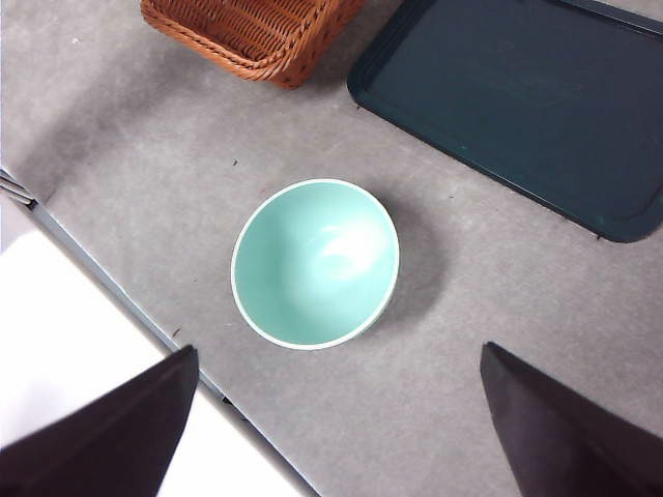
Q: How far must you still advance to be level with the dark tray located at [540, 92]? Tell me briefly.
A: 27.1 centimeters in the pointing direction.
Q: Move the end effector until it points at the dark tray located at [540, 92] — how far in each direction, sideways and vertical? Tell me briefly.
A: You'd go 15.2 centimeters to the right and 5.3 centimeters up.
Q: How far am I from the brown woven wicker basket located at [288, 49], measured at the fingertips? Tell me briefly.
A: 30.6 centimeters.
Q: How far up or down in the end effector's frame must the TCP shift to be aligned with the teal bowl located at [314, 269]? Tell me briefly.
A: Move 7.8 centimeters down.
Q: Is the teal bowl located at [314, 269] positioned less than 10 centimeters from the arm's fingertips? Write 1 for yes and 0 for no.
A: 0
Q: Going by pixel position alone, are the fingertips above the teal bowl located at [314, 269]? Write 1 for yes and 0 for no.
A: 0.
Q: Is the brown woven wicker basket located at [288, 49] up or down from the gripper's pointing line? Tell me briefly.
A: The gripper should go up.
